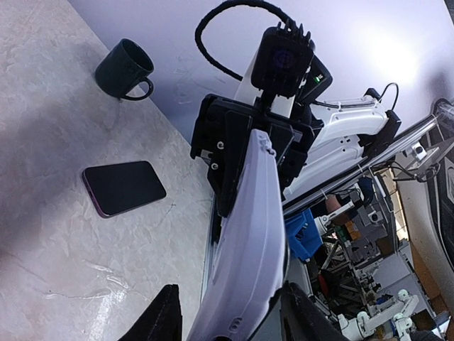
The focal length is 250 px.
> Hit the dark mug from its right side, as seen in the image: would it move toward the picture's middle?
No
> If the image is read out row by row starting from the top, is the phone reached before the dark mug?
No
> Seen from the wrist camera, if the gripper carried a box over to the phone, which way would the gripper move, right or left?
Left
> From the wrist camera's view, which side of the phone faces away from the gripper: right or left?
Left
